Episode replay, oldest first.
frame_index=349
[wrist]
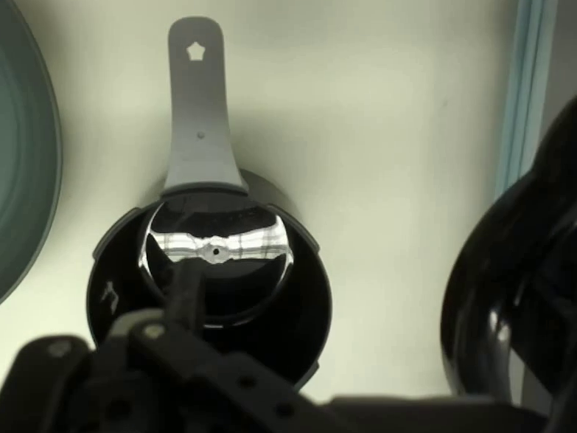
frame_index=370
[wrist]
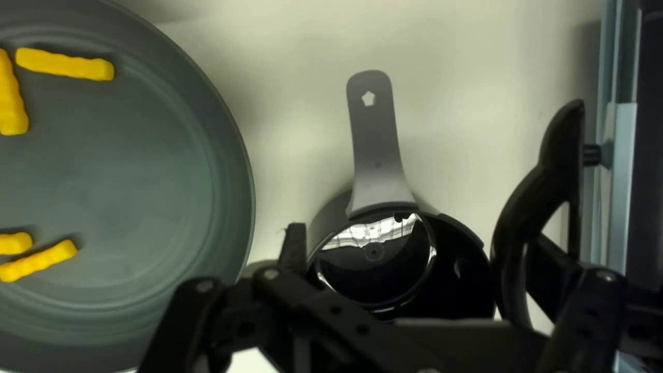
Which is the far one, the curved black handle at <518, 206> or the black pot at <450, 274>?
That would be the black pot.
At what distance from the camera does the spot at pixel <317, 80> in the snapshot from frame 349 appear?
That's 304mm.
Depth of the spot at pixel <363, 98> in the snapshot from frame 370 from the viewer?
197mm or so.
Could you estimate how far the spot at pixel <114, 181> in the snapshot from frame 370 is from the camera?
The spot at pixel <114, 181> in the snapshot from frame 370 sits about 264mm away.
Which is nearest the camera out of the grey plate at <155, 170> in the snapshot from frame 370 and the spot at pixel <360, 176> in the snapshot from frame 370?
The spot at pixel <360, 176> in the snapshot from frame 370 is closer to the camera.
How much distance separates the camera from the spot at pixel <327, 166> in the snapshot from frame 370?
Roughly 276mm.
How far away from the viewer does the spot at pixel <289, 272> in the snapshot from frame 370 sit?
117mm from the camera.
